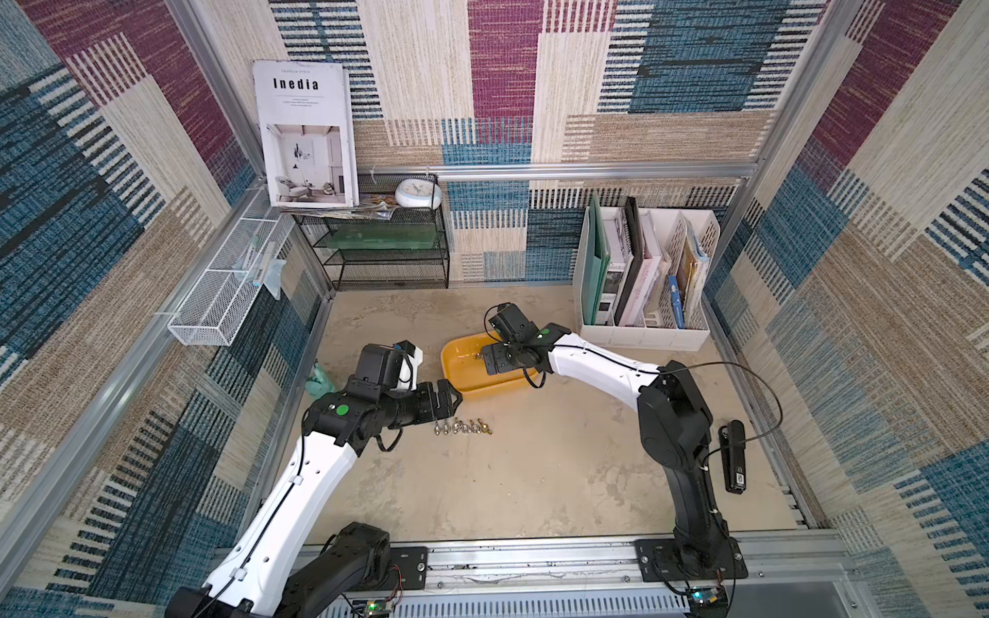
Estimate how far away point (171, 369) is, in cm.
67.7
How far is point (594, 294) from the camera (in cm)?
93.0
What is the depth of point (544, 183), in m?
1.01
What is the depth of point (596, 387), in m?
0.62
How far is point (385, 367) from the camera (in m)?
0.57
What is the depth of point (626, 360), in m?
0.59
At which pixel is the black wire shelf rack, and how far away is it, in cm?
(354, 244), 95.1 cm
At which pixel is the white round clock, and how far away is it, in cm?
(409, 191), 91.8 cm
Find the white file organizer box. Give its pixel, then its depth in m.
(649, 274), 0.958 m
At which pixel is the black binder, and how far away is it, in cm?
(630, 204), 97.2 cm
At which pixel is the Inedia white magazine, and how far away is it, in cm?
(311, 159), 80.0 cm
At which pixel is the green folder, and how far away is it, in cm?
(597, 266), 85.6 cm
